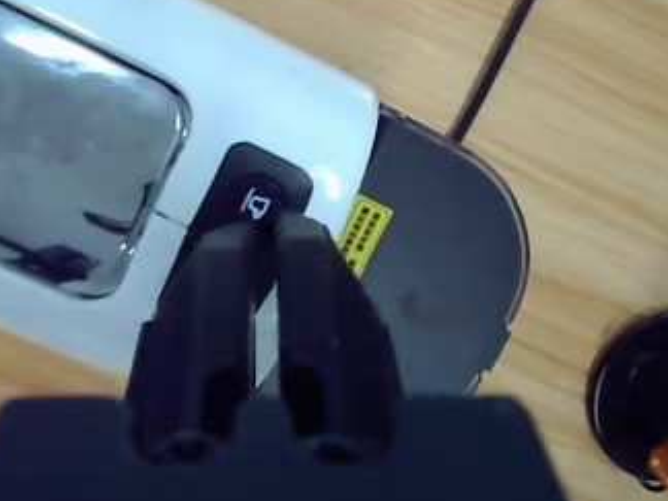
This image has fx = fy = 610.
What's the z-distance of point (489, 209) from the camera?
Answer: About 19.3cm.
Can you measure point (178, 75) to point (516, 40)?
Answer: About 28.1cm.
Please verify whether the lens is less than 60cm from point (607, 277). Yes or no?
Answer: Yes.
